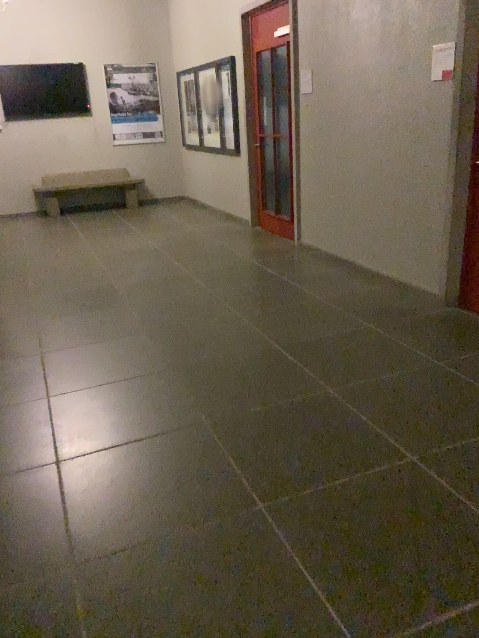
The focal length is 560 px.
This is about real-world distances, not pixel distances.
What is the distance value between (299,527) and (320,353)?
150 centimetres

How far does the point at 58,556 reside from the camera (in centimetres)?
194

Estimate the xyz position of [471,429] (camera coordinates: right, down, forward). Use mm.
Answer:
(1037, 497, 2518)

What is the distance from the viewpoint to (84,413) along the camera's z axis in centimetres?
286

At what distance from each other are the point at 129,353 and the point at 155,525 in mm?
1649

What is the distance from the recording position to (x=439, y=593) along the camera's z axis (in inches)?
66.4

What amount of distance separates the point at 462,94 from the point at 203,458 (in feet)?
9.11

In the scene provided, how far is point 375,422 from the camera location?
2612mm

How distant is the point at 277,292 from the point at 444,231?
1.36 metres

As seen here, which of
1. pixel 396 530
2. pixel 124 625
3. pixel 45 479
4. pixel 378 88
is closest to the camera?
pixel 124 625

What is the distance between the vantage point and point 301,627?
1.61 metres

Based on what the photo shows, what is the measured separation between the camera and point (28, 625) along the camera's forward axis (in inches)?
66.1

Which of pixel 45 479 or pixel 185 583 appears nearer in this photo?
pixel 185 583

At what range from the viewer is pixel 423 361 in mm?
3174

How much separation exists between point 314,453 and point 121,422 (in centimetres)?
97

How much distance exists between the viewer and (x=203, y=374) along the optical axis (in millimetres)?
3217

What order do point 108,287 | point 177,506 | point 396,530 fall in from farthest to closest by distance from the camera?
point 108,287 > point 177,506 > point 396,530

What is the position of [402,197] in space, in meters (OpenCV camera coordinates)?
(1.24, -0.93, 4.27)

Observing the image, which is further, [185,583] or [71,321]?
[71,321]

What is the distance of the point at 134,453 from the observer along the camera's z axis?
250 cm

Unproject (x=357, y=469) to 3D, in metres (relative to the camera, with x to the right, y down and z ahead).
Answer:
(0.48, 0.61, 2.28)

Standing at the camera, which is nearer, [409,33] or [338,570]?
[338,570]

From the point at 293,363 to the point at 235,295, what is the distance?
142 centimetres
